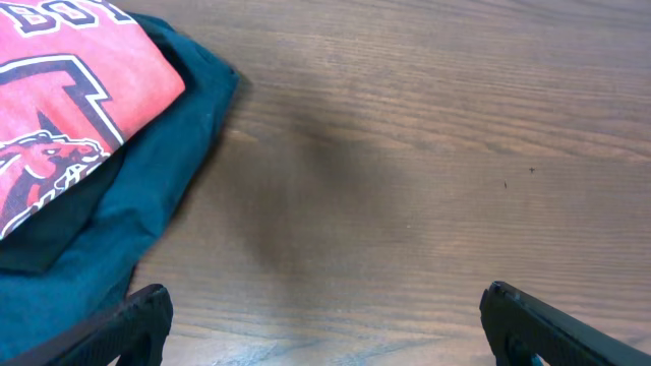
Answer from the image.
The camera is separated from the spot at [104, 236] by 238 mm.
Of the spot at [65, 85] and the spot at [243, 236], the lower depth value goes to the spot at [65, 85].
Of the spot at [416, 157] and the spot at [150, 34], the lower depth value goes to the spot at [150, 34].
